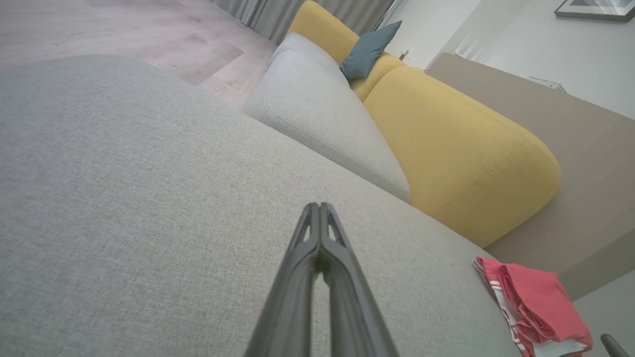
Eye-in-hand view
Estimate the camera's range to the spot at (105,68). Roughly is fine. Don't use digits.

Thirty centimetres

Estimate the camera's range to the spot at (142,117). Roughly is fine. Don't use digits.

Twenty-six centimetres

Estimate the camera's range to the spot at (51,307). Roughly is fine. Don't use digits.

Twelve centimetres

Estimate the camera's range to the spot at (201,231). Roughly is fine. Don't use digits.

Twenty centimetres

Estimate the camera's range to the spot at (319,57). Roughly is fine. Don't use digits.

One hundred seventy-five centimetres

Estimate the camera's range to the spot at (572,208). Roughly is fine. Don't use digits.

Seventy centimetres

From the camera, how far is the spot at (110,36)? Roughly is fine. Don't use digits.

One hundred four centimetres

